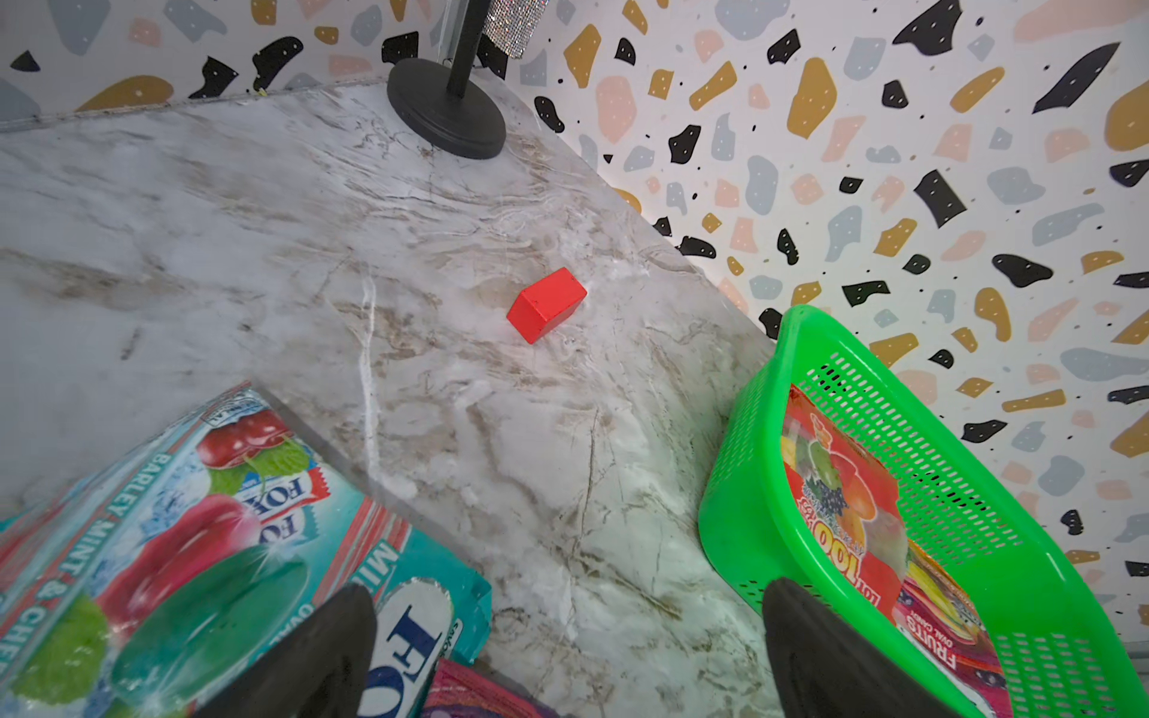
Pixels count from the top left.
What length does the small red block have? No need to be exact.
0.06 m
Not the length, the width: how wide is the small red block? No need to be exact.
0.03 m
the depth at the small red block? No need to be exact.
0.29 m
